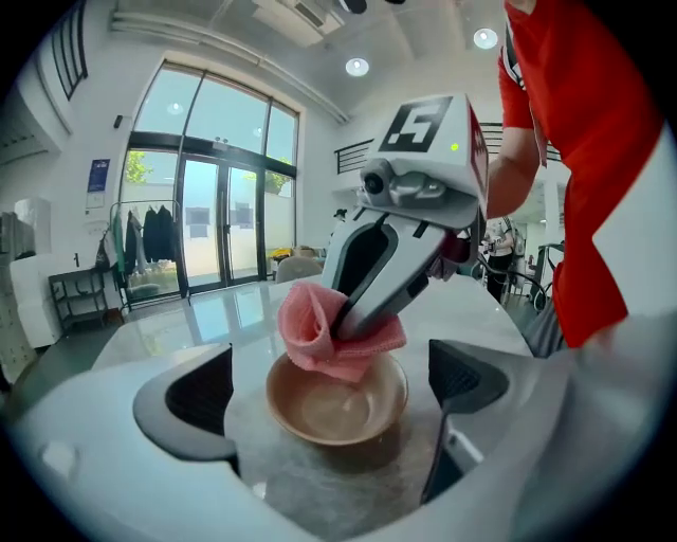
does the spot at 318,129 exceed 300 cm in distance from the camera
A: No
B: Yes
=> B
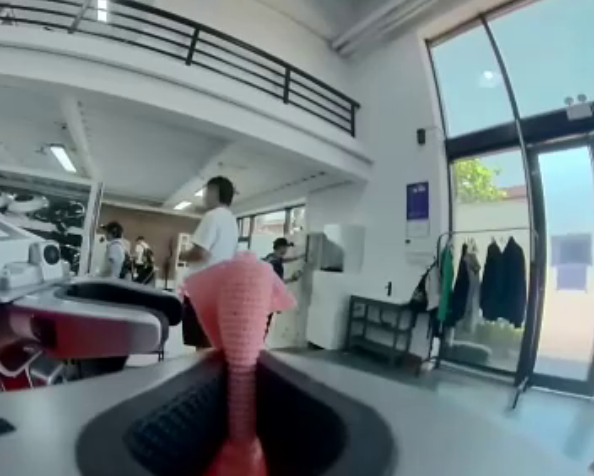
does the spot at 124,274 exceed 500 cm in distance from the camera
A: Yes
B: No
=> B
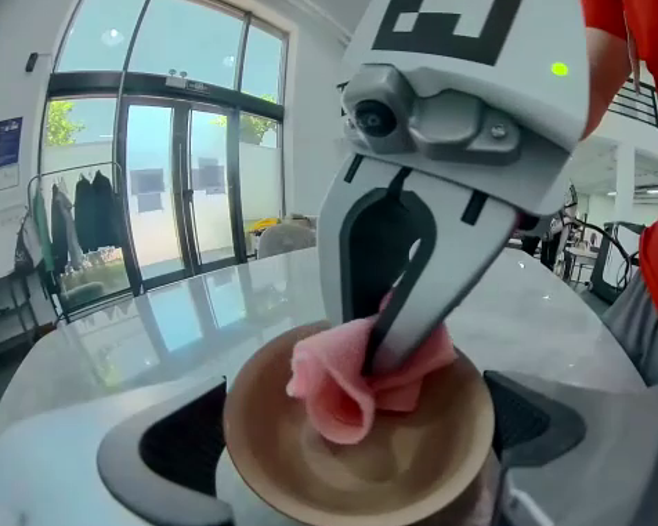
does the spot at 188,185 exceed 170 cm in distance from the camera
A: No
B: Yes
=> B
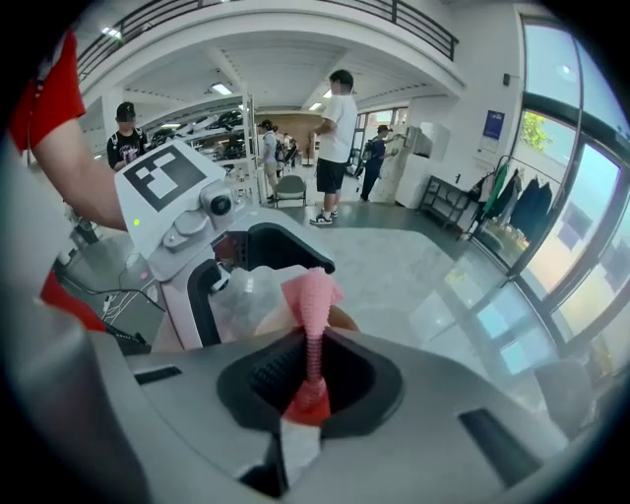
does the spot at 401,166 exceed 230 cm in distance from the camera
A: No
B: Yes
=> B
